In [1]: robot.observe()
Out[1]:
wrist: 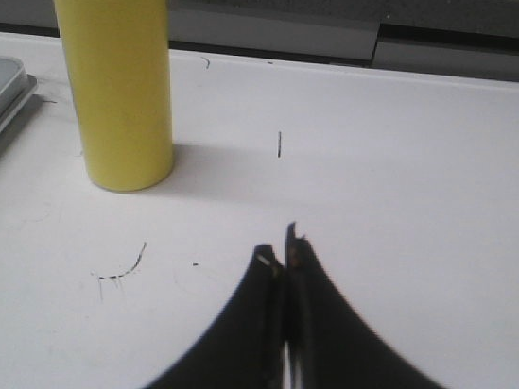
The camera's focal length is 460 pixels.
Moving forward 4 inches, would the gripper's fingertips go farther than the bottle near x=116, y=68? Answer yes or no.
no
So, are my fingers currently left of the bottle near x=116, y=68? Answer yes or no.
no
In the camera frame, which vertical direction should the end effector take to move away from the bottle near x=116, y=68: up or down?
down
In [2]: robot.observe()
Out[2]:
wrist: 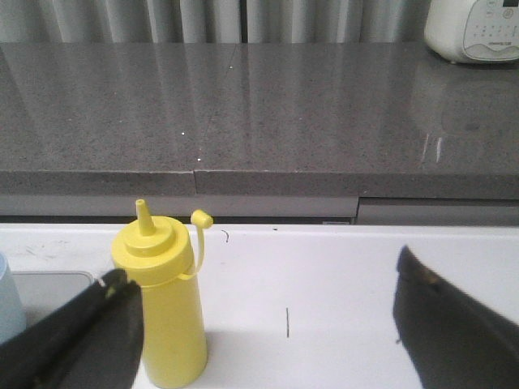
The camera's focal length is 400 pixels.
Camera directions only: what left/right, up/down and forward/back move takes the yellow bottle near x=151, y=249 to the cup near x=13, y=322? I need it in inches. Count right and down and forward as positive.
[-5.5, +3.0, +2.6]
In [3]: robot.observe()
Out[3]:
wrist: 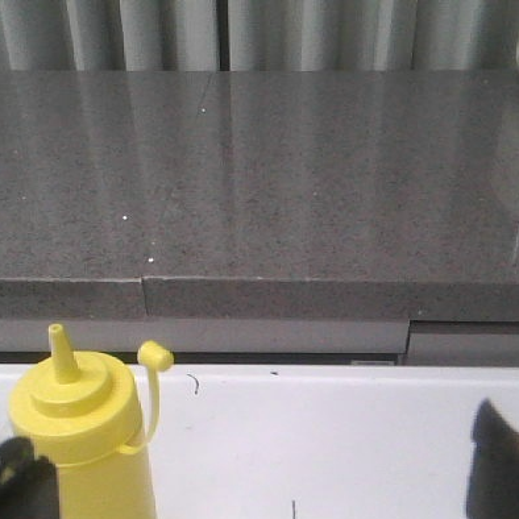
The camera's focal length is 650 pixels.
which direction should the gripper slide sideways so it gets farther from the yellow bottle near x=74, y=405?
right
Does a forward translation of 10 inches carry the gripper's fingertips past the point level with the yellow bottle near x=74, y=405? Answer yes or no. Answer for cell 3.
yes
